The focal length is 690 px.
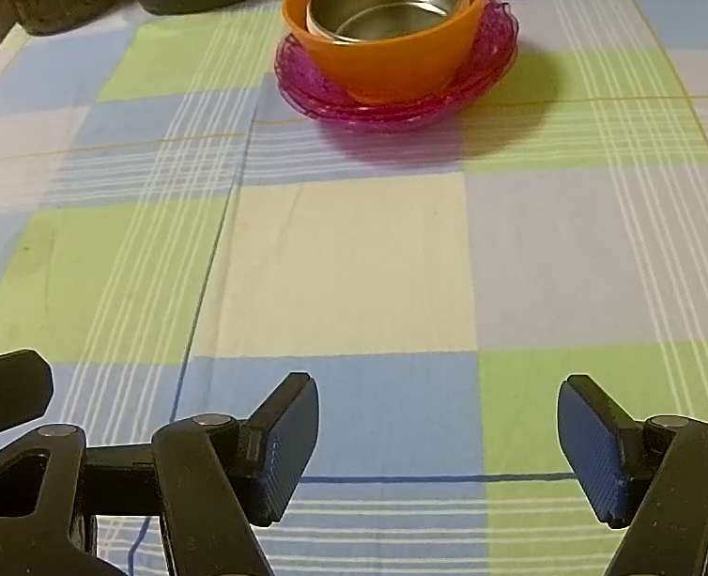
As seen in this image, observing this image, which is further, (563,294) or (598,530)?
(563,294)

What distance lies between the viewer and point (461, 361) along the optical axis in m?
0.378

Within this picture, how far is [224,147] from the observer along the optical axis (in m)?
0.559

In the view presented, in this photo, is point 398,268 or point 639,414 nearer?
point 639,414

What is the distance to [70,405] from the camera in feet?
1.350

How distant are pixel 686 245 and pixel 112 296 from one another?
1.240 ft

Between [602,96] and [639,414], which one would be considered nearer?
[639,414]

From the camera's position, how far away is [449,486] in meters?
0.331

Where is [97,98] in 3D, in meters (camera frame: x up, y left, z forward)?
(0.181, 0.258, 0.648)

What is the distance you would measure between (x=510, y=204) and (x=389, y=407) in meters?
0.164

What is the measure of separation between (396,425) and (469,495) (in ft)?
0.182

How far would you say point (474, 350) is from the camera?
0.381m

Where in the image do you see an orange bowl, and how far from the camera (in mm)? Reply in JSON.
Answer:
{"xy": [401, 51], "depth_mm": 443}

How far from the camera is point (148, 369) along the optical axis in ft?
1.384

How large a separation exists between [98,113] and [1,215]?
0.144m

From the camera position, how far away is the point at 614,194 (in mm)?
433

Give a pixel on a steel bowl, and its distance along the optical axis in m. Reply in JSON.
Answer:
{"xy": [393, 5], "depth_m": 0.521}

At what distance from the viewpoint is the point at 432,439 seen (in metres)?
0.350

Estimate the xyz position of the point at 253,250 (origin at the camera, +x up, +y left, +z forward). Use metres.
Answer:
(0.024, 0.068, 0.467)
